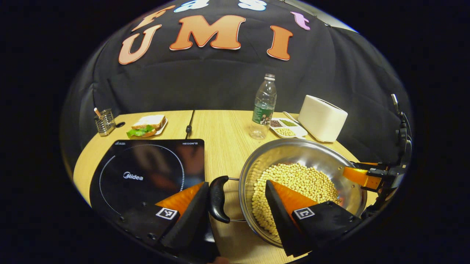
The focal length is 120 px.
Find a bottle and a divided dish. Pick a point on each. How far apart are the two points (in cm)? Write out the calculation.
Bottle: at (264, 106), depth ≈ 29.9 cm
Divided dish: at (286, 128), depth ≈ 40.9 cm
Difference in the image plane ≈ 13.2 cm
Depth difference = 40.9 - 29.9 = 11.0 cm
Straight-line distance = √(difference in the image plane² + depth difference²) = √(13.2² + 11.0²) = 17.2 cm
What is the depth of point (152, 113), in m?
0.47
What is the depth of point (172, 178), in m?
0.15
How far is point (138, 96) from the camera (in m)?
0.49
